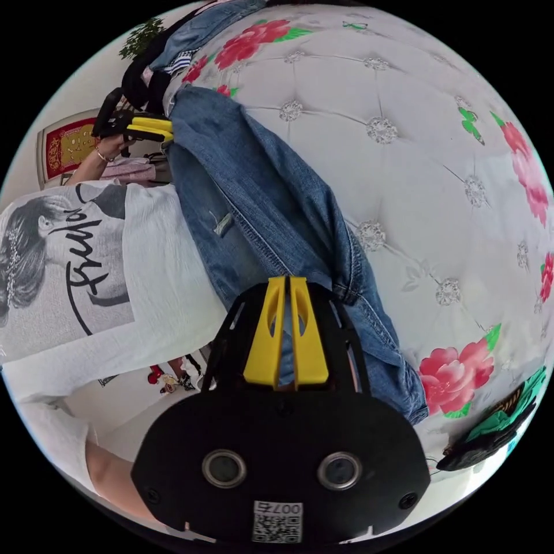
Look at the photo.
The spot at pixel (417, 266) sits fourteen centimetres from the camera.
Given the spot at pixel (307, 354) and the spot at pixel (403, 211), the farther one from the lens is the spot at pixel (403, 211).
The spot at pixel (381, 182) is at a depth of thirteen centimetres.
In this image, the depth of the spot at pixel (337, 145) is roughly fourteen centimetres.
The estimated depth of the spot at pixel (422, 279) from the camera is fourteen centimetres.
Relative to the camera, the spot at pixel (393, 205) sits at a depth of fourteen centimetres.
